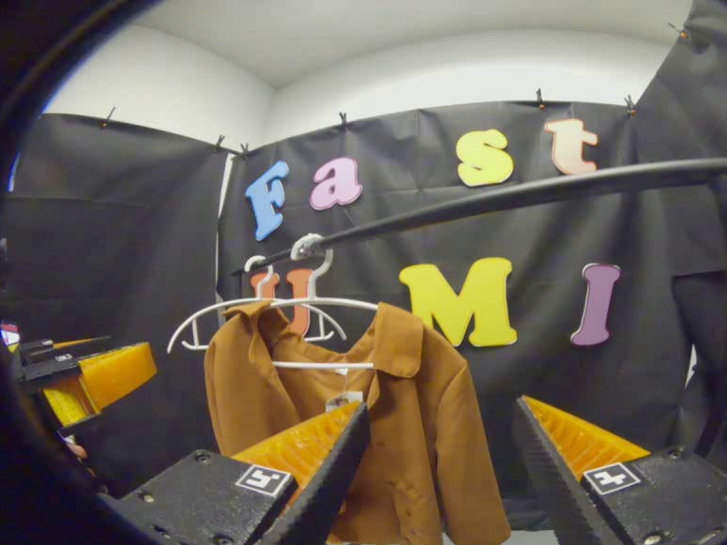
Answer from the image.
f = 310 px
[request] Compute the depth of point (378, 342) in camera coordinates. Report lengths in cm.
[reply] It's 35.5 centimeters away.
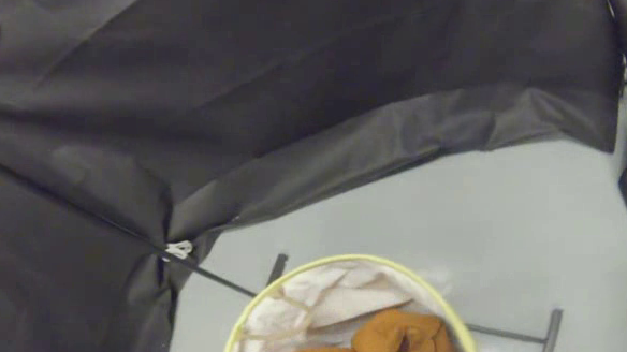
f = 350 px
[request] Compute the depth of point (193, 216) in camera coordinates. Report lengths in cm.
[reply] It's 113.7 centimeters away.
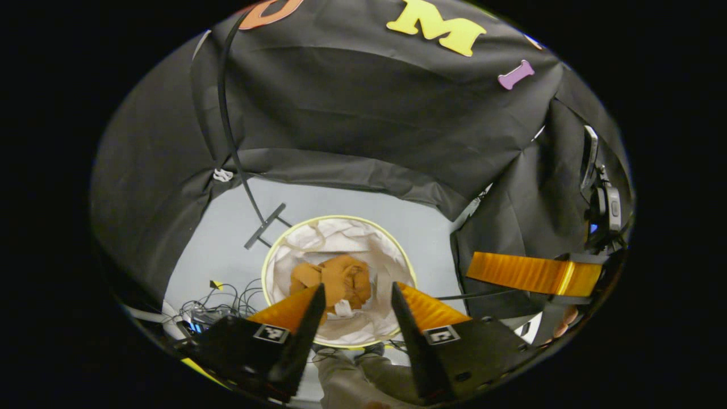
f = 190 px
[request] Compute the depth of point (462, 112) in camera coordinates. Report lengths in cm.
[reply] It's 53.8 centimeters away.
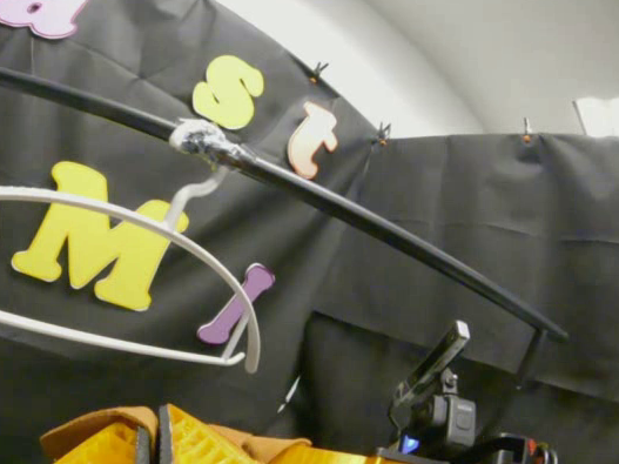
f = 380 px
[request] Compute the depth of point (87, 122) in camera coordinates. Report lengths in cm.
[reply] It's 60.2 centimeters away.
